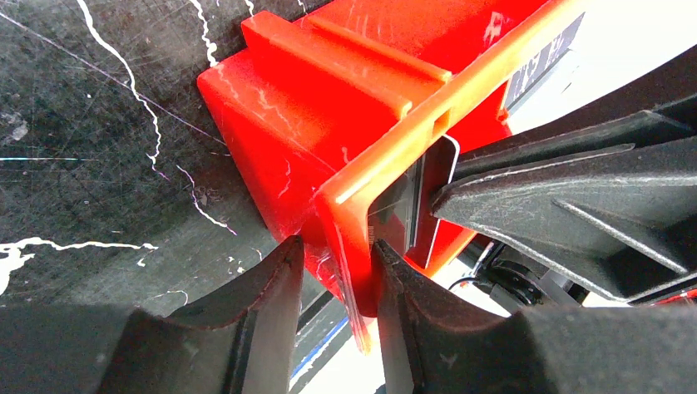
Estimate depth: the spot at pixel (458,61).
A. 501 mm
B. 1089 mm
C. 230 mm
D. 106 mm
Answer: D. 106 mm
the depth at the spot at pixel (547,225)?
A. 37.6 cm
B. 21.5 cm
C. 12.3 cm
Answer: C. 12.3 cm
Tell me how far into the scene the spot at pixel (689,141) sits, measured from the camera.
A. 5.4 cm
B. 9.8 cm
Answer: B. 9.8 cm
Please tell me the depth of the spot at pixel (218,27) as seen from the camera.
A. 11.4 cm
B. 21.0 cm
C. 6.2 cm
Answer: A. 11.4 cm
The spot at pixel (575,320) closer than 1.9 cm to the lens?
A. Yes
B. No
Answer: B. No
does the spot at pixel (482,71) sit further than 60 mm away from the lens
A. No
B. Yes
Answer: B. Yes
